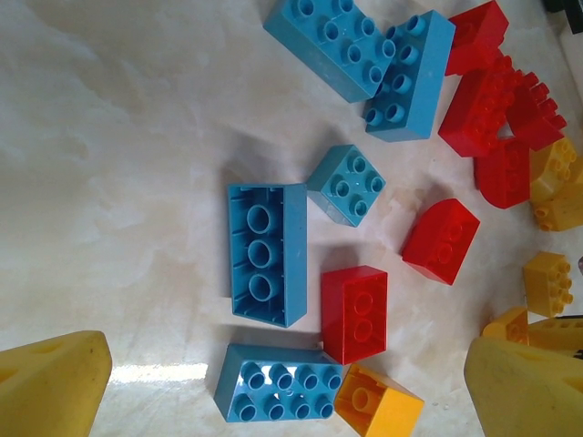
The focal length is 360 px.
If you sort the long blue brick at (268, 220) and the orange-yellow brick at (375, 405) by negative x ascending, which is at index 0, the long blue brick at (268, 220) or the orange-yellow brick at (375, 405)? The orange-yellow brick
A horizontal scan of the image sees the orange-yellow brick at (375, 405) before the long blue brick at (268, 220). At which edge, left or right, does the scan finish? Left
